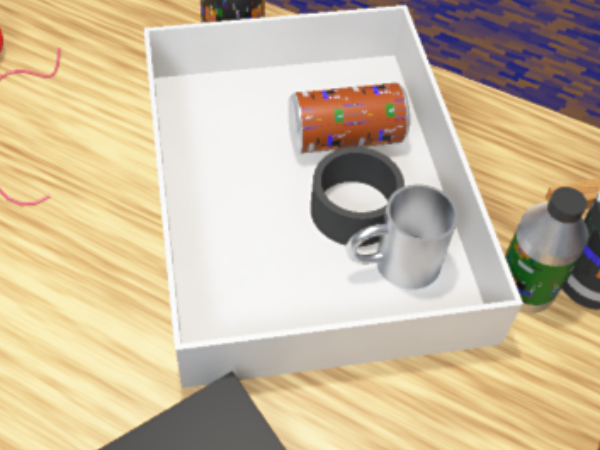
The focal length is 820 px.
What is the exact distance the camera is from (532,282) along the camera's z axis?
0.76 m

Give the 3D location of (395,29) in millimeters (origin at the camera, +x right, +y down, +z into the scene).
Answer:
(112, -230, 965)

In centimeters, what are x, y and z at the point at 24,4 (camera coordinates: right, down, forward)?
(-35.1, -28.2, 102.9)

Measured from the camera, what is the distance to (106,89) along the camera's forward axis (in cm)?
94.8

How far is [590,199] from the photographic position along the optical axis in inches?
34.01

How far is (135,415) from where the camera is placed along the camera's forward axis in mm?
717

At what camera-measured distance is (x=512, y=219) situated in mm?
864

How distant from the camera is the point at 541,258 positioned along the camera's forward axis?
2.389 ft

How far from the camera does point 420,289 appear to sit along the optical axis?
804 mm

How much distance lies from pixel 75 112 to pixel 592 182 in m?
0.57

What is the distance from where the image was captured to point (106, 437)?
0.70 meters

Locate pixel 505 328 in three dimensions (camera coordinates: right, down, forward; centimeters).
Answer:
(18.6, 9.4, 75.0)

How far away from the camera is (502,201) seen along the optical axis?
87.8 centimetres
